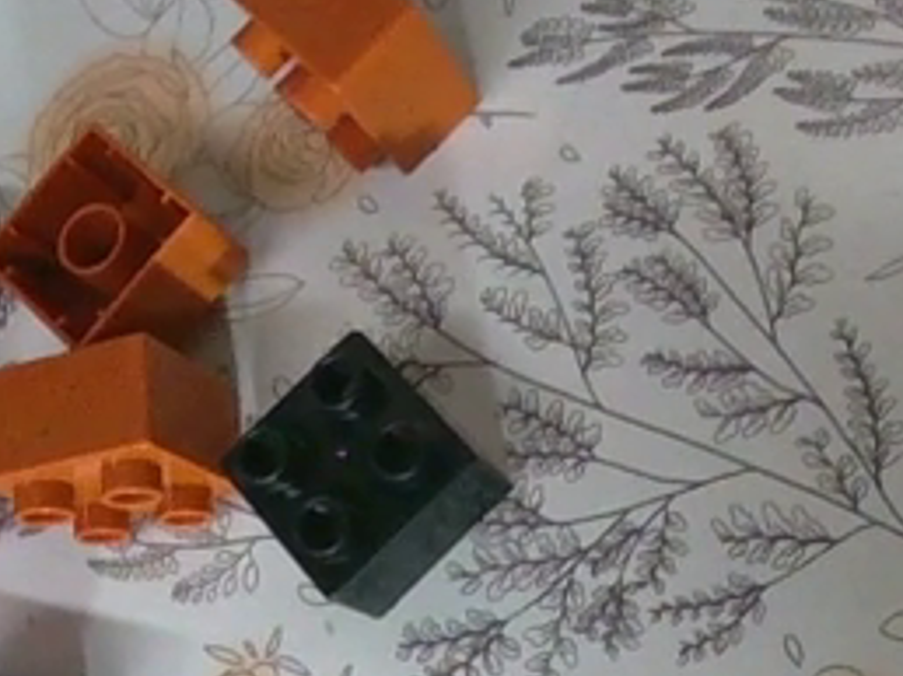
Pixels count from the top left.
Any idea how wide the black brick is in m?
About 0.035 m.
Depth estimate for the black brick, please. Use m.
About 0.205 m.
